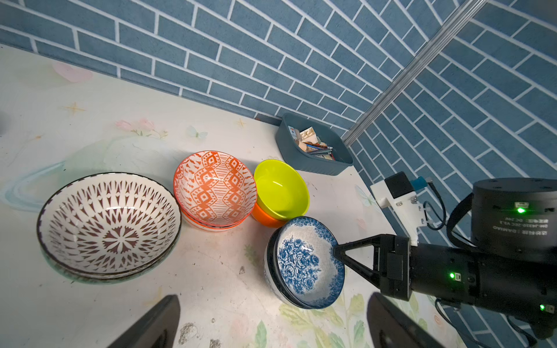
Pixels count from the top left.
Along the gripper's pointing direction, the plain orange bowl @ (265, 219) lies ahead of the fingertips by 8.3 in.
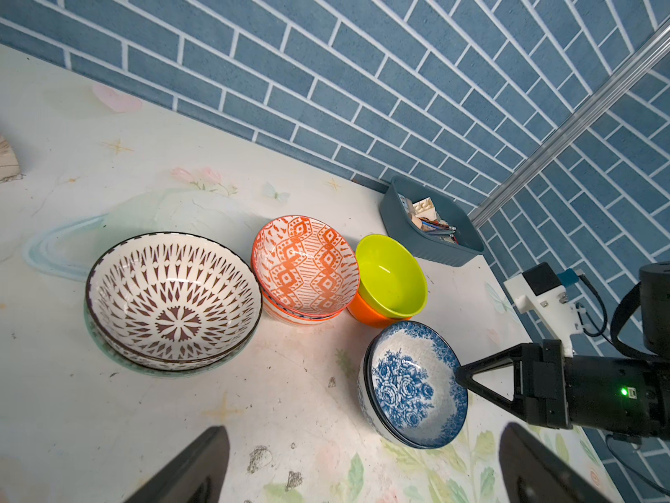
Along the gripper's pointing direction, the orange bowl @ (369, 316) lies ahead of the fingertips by 8.7 in.
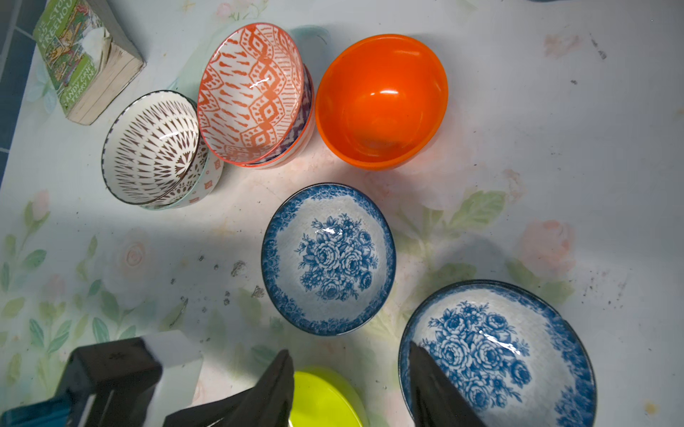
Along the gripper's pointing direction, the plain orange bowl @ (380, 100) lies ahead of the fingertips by 8.3 in.
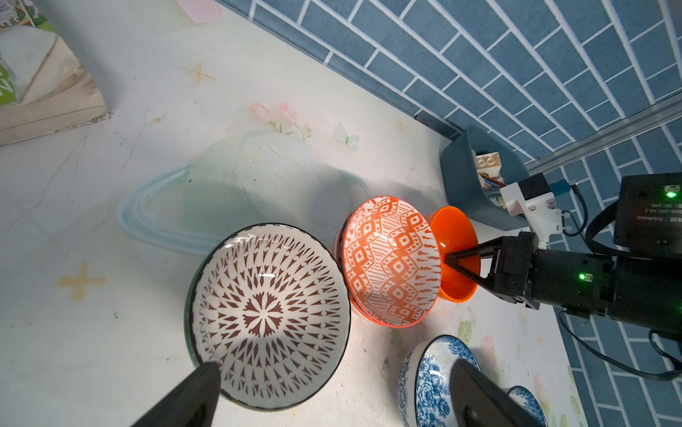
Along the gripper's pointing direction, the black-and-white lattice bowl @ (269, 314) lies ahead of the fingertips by 3.5 in.
